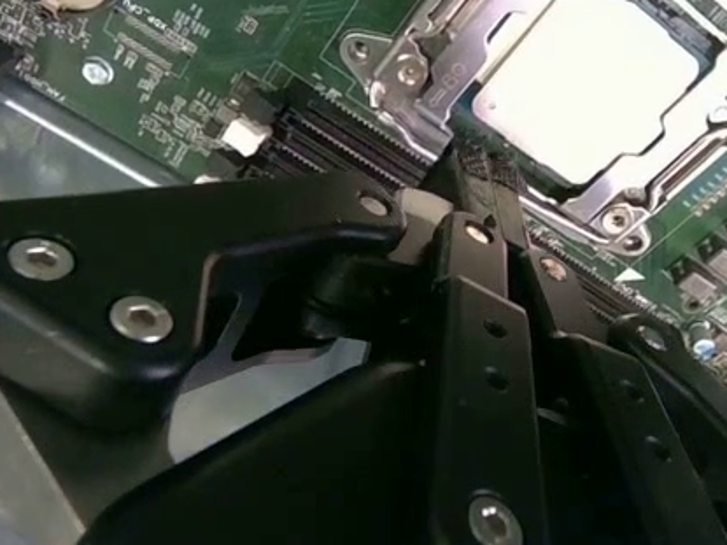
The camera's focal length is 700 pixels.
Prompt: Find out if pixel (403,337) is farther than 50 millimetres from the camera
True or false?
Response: true

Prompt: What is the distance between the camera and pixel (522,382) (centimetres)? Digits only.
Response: 8.4

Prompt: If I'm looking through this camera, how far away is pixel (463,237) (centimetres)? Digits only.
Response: 11.5

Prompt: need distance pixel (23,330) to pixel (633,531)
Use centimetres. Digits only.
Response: 6.4

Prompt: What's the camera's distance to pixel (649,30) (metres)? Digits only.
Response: 0.147

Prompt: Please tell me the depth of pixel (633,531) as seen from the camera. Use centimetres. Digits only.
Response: 7.1

